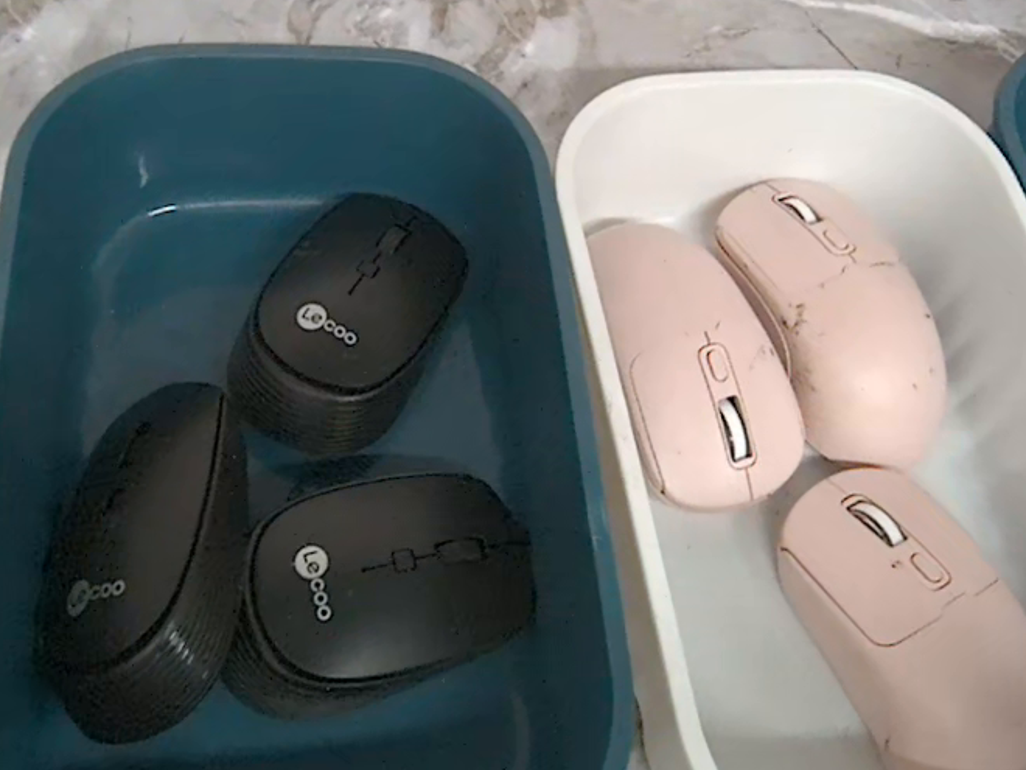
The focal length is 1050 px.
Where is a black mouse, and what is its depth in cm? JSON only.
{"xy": [336, 344], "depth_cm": 32.8}
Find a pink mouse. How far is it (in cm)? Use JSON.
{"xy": [896, 591], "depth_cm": 31.2}
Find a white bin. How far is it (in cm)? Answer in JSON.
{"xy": [760, 753], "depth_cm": 31.8}
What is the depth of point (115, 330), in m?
0.352
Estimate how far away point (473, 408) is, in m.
0.355
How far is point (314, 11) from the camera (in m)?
0.440
